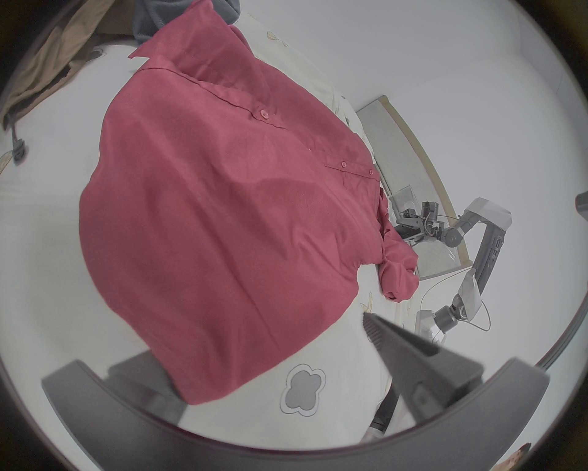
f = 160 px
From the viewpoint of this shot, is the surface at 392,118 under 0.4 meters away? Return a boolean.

False

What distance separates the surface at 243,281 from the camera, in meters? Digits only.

0.09

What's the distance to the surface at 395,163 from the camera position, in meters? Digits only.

0.99

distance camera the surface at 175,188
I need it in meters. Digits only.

0.08

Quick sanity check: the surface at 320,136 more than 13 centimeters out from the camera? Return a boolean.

True

